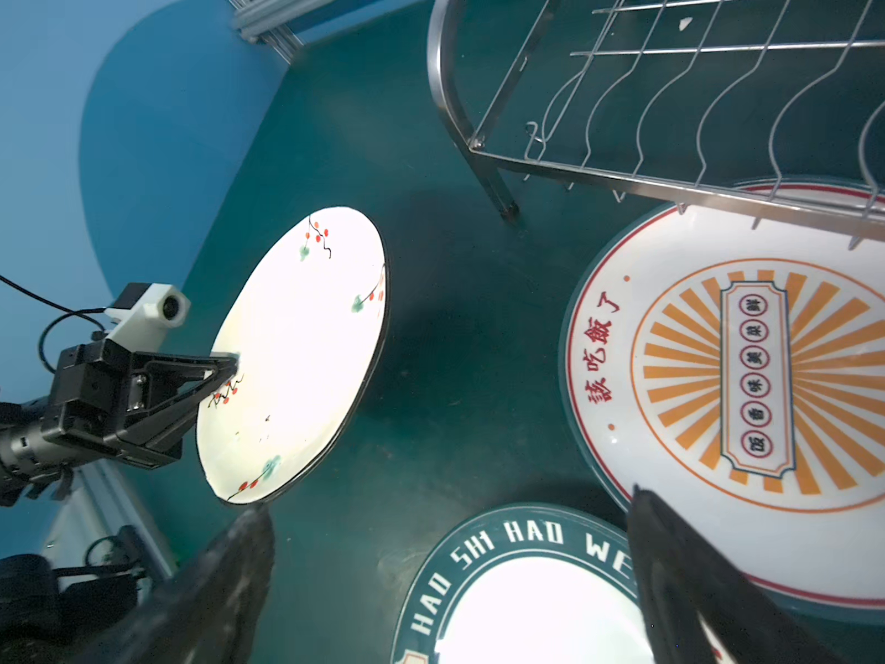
For alignment with the plate @ x=302, y=330, would you move the gripper left or right? left
how far do I still have to push forward to be even with the plate @ x=302, y=330 about 184 mm
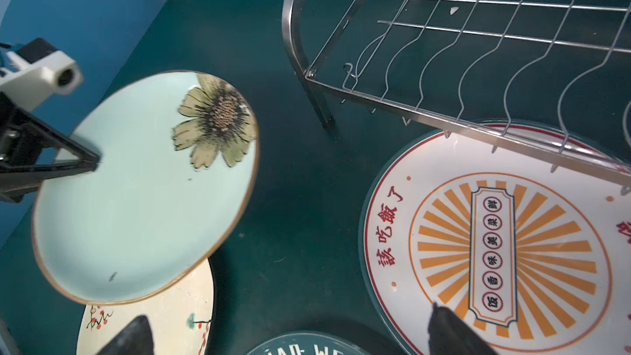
For alignment with the cream blossom plate @ x=127, y=222, would you move the gripper left or right? left
how far do I still have to push forward to be even with the cream blossom plate @ x=127, y=222 about 140 mm
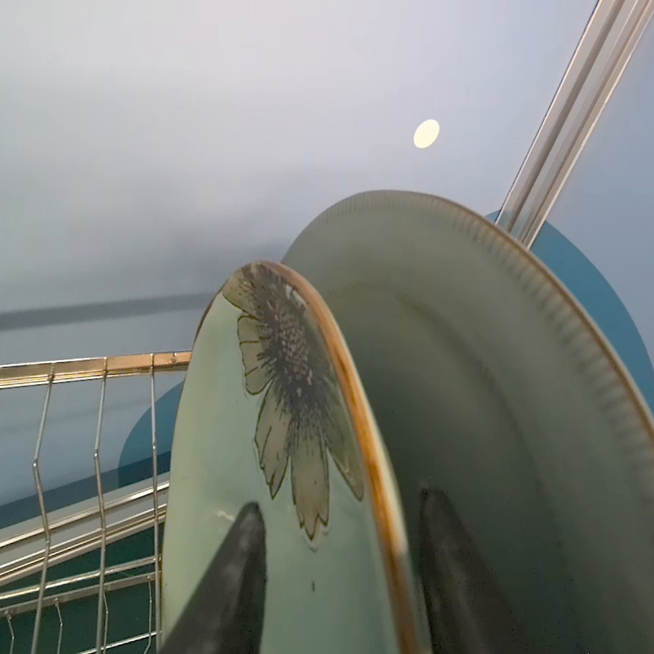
For alignment with the cream blossom plate @ x=279, y=443, would you move the gripper left or right? left
how far do I still have to push forward to be even with the green plate @ x=512, y=412 about 13 mm
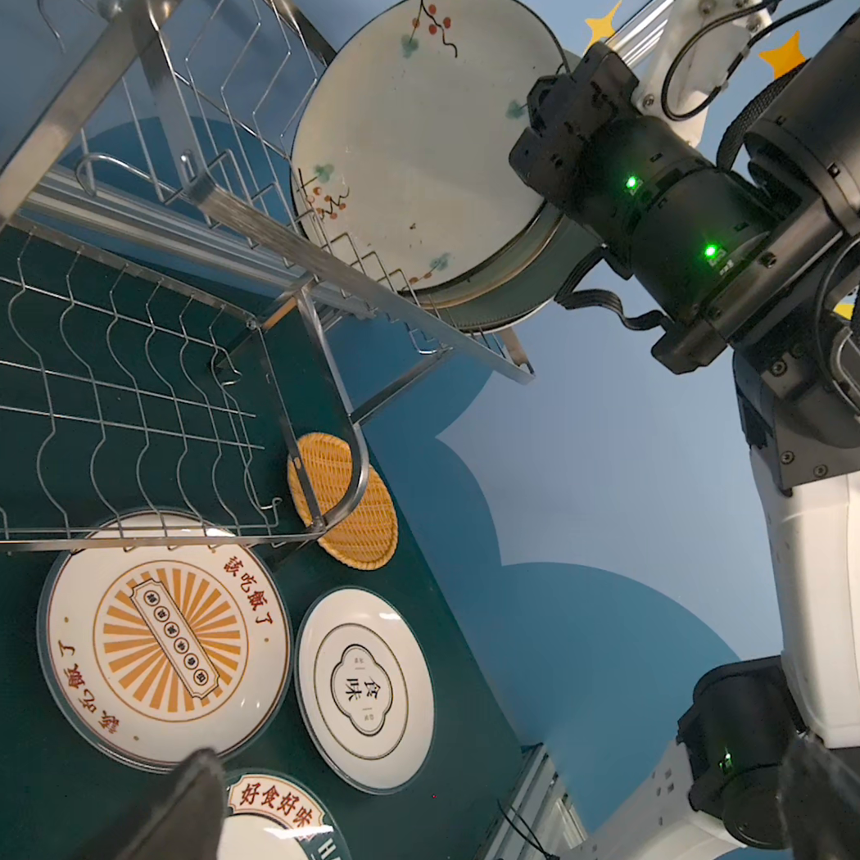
For alignment with the plate @ x=163, y=636, would you move the gripper left or right? left
how far do I still have to push forward to be even with the plate @ x=163, y=636 about 266 mm
